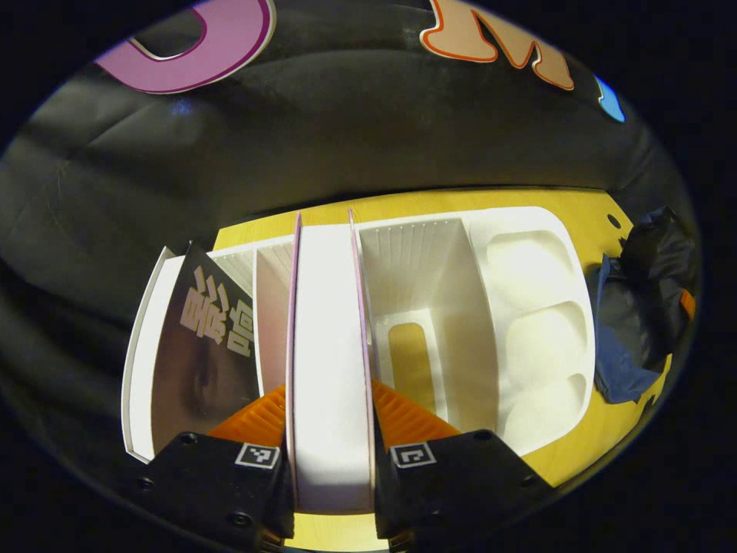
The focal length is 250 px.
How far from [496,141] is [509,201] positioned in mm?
195

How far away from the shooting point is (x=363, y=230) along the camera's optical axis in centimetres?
20.6

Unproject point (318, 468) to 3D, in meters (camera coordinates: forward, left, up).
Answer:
(0.075, 0.017, -0.095)

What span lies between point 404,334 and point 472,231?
0.638 ft

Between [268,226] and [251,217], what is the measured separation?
1.65 inches

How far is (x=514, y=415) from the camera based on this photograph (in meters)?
0.14

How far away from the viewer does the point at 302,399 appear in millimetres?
99

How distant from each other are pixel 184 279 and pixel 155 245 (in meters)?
0.37

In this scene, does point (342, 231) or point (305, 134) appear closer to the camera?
point (342, 231)

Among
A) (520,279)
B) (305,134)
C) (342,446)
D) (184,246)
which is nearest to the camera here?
(342,446)

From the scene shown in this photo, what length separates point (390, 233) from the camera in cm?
21.2

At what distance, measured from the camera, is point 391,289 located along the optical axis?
0.29m

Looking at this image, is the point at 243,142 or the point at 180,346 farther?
the point at 243,142

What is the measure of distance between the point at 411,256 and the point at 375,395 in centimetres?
16.2

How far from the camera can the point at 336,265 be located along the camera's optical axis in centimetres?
14.9

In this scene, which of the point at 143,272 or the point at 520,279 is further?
the point at 143,272

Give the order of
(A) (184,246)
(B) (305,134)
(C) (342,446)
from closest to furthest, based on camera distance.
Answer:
1. (C) (342,446)
2. (B) (305,134)
3. (A) (184,246)

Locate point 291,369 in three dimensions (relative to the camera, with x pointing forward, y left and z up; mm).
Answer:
(108, 36, -51)

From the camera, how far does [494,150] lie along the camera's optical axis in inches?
12.98

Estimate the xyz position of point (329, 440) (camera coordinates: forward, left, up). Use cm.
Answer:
(8.6, 1.4, -8.3)

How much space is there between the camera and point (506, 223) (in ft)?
0.67

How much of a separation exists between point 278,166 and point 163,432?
370 millimetres

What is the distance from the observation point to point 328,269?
0.15m
